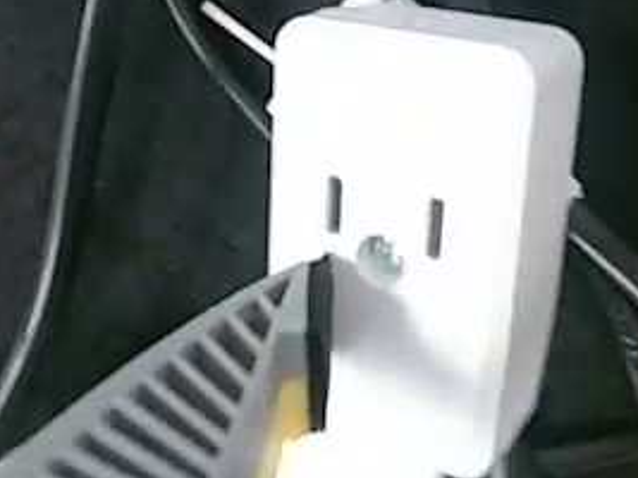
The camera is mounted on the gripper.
Query: Guess how far the white outlet block at <421, 168> is from the lens. (Unit: metres) Number only.
Result: 0.109
Query: Guess how far the surface at <242, 342> is from the lens. (Unit: metres) Number only.
Result: 0.110
Query: Guess how far the surface at <163, 170> is from the lens. (Unit: metres) Number only.
Result: 0.146
Query: Guess how far the surface at <218, 15> is from the lens. (Unit: metres) Number only.
Result: 0.141
Query: Guess how far the surface at <572, 290> is from the lens. (Unit: metres) Number only.
Result: 0.143
Query: Guess how far the surface at <314, 39> is from the lens. (Unit: metres) Number only.
Result: 0.111
Query: Where along the depth axis is the surface at <502, 34>, counting from the camera in metres? Number only.
Result: 0.104
Query: In three-dimensional space, how far apart are the surface at <502, 34> and the white outlet block at <421, 168> in metres? Number only.
Result: 0.016
